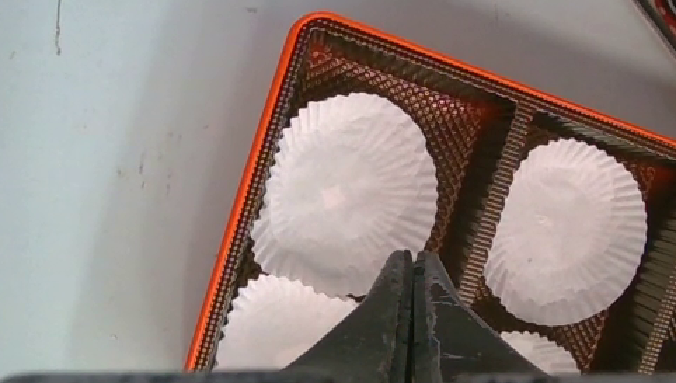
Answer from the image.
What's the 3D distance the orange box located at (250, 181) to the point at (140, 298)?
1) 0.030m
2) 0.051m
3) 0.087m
3

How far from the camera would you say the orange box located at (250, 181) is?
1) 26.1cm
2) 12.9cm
1

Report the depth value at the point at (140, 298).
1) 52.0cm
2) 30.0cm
2

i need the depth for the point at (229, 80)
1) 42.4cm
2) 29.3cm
2

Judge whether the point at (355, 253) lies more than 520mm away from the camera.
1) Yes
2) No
2

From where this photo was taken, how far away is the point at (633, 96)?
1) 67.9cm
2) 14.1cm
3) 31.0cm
3

